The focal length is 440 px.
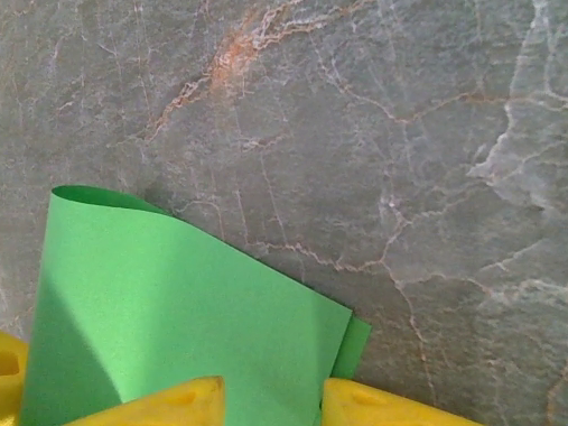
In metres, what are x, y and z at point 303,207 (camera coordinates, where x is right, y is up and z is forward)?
(0.004, 0.001, 0.095)

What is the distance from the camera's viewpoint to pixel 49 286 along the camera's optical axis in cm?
11.8

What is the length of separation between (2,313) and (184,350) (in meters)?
0.11

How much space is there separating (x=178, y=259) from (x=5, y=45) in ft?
0.41

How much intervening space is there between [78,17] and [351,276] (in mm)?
121

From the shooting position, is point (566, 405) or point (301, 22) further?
point (301, 22)

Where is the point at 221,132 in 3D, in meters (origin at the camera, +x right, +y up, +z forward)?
(-0.015, 0.020, 0.108)

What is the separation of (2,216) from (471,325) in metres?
0.18

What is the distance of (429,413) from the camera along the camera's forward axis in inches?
2.83

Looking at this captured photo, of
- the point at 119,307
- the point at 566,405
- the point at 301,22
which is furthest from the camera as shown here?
the point at 119,307

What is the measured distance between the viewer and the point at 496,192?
0.242 ft

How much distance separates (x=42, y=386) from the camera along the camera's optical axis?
12.4 centimetres

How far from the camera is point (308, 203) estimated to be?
0.310 ft

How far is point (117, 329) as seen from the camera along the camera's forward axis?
12.0 centimetres

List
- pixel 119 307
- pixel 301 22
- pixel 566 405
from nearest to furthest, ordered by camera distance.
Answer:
pixel 566 405, pixel 301 22, pixel 119 307

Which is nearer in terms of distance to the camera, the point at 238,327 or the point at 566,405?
the point at 566,405

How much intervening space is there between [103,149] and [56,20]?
0.170ft

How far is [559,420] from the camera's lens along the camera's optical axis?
69 millimetres

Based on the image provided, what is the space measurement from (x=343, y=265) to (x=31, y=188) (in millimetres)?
130

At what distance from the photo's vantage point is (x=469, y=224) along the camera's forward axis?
0.08 metres

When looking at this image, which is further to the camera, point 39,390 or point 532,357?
point 39,390

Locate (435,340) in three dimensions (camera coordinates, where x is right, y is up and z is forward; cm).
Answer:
(2.8, -2.3, 8.0)

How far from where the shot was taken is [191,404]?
7.5cm
